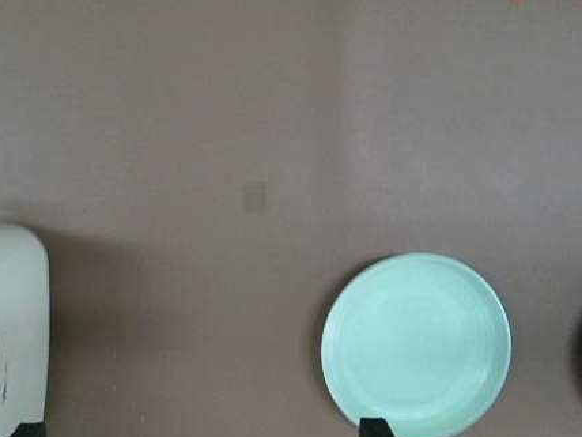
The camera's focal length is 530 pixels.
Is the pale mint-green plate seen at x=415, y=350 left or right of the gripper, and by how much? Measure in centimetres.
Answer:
19.6 centimetres to the right, more or less.
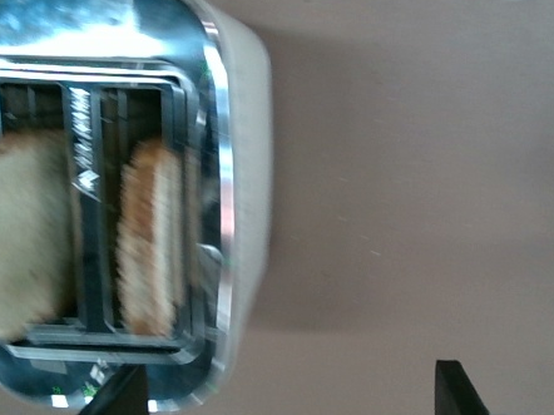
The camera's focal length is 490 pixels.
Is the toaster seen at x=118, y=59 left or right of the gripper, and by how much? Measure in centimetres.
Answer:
9.2 centimetres to the left, more or less.
